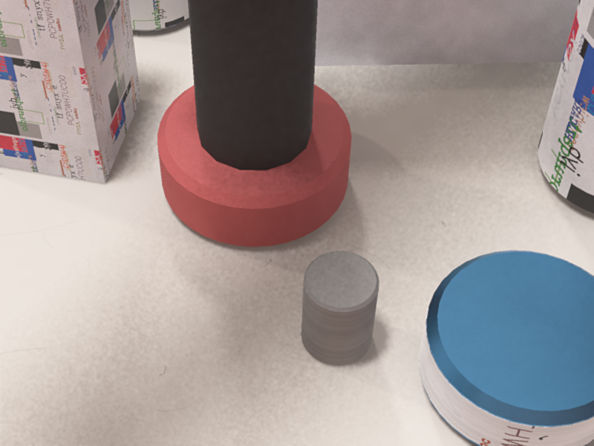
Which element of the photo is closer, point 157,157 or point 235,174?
point 235,174

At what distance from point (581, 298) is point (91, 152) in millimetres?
233

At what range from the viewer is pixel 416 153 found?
534 mm

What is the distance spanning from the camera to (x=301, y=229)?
1.601ft

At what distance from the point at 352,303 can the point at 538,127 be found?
182 millimetres

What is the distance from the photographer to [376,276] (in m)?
0.43

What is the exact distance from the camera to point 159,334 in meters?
0.46

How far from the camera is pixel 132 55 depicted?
1.728ft

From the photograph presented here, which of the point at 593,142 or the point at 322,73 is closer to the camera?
the point at 593,142

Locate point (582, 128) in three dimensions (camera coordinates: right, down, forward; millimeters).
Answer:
(129, -42, 476)

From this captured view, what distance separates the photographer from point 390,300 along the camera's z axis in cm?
47.5

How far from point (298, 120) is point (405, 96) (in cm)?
11.3

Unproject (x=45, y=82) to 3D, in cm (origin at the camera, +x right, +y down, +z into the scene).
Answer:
(-11.2, -6.2, 47.0)

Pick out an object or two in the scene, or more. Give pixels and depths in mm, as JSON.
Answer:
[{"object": "cylinder", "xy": [338, 307], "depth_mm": 421}]

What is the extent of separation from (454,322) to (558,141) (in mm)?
121

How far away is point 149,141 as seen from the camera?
53.6cm

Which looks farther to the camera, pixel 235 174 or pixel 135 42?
pixel 135 42

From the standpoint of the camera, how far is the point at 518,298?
43.4cm
